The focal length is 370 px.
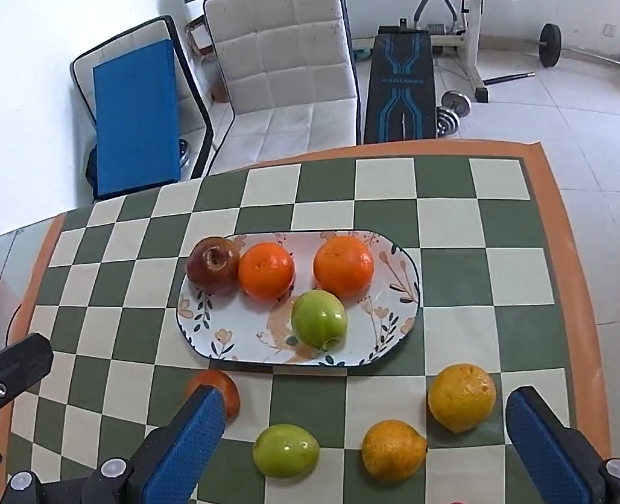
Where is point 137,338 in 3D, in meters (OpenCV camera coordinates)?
(-0.236, 0.110, 0.455)

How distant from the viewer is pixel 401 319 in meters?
0.371

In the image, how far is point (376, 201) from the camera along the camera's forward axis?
1.579ft

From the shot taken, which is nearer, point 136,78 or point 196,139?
point 136,78

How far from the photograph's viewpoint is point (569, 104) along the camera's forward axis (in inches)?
60.93

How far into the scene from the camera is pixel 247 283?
40.1cm

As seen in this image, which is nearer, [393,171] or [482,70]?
[393,171]

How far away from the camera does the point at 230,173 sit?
0.573 metres

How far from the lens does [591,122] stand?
1455 mm

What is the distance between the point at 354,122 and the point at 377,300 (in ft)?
2.534

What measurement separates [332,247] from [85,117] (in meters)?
1.210

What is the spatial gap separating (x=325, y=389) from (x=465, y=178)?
333mm

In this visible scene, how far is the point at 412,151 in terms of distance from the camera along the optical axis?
518 millimetres

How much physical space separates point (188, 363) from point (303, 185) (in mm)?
285

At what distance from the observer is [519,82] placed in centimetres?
169.9

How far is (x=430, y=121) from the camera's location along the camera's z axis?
1416 mm

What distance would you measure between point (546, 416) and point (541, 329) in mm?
331

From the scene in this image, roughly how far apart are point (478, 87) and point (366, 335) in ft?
5.745

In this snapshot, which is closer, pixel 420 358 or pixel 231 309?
pixel 420 358

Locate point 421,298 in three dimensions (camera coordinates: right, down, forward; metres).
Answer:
(0.124, 0.051, 0.398)

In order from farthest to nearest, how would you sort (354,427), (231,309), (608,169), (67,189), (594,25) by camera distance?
(594,25)
(608,169)
(67,189)
(231,309)
(354,427)

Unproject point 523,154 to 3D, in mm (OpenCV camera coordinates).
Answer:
(313, -155, 477)

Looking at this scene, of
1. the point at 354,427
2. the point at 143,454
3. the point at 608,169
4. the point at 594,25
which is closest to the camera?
the point at 143,454
